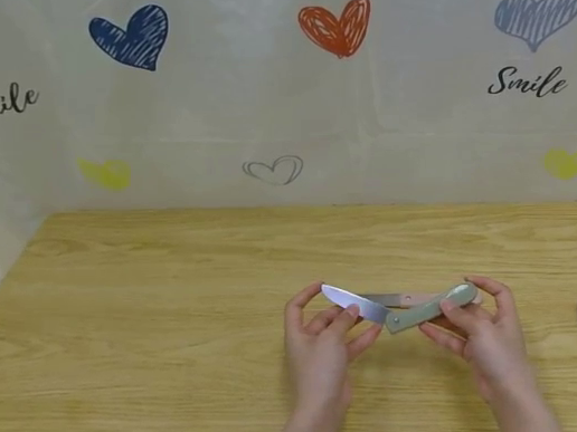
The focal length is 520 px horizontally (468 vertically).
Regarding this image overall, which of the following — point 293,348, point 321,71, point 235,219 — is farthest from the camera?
point 235,219

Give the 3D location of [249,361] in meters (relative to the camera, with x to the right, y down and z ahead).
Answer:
(-0.041, 0.181, 0.625)

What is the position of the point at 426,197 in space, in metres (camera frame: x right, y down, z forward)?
(0.205, -0.030, 0.753)

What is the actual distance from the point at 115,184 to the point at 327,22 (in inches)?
16.88

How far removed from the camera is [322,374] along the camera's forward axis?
45.1 cm

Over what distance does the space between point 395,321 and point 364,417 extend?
4.77 inches

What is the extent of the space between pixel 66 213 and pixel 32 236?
0.055 metres

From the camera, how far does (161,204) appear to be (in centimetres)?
82.5

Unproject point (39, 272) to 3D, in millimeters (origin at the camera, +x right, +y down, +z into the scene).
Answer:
(-324, 80, 761)

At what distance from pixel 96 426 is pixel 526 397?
43.2cm

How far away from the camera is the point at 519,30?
491mm

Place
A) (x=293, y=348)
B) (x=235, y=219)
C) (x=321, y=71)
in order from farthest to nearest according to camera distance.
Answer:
(x=235, y=219) > (x=321, y=71) > (x=293, y=348)

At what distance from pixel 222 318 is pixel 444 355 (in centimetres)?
27.2

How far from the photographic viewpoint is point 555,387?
1.781 feet

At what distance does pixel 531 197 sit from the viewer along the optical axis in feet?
2.417

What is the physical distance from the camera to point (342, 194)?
2.483 ft

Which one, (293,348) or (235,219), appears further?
(235,219)

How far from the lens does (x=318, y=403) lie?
1.458 feet

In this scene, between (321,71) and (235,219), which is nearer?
(321,71)

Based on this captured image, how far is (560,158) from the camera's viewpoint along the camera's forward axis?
25.73 inches

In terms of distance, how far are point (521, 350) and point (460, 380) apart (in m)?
0.136

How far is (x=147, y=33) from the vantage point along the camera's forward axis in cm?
54.4

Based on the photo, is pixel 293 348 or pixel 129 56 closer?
pixel 293 348
